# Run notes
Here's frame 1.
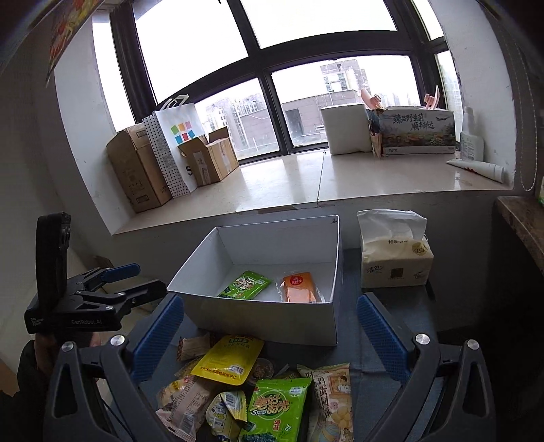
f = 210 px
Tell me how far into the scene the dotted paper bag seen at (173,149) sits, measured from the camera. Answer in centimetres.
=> 75.7 cm
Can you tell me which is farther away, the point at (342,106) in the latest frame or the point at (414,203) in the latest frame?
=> the point at (342,106) in the latest frame
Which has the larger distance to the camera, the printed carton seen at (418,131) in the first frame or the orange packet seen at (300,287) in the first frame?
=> the printed carton
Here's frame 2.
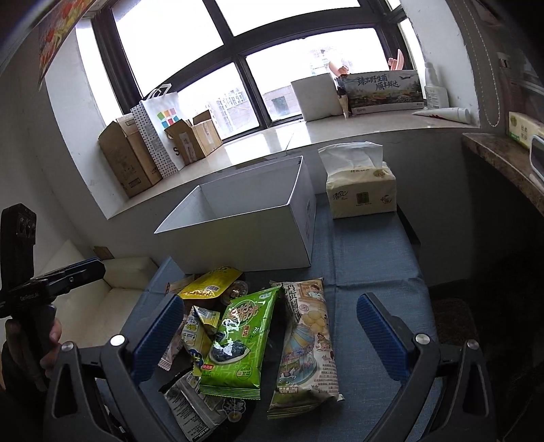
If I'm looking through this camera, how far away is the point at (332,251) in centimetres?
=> 34.3 cm
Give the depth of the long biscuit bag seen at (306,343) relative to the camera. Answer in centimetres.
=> 19.0 cm
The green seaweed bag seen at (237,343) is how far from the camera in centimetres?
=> 19.9 cm
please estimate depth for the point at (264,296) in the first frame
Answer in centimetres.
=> 42.0 cm
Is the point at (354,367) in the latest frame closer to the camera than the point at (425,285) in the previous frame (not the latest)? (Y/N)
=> Y
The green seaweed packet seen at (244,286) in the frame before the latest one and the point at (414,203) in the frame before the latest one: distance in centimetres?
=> 41.0 cm
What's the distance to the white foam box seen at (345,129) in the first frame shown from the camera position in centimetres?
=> 63.2 cm
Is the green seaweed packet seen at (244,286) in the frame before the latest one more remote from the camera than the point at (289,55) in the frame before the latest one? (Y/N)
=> N
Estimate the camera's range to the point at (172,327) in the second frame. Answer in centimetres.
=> 8.9 cm
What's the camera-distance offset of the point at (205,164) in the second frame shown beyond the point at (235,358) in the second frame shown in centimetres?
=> 52.6 cm
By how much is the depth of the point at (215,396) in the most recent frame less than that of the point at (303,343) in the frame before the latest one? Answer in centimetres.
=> 13.8 cm
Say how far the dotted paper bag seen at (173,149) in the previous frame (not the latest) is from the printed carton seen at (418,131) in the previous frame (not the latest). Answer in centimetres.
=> 92.8 cm
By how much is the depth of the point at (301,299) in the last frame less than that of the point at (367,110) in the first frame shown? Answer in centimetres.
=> 34.5 cm
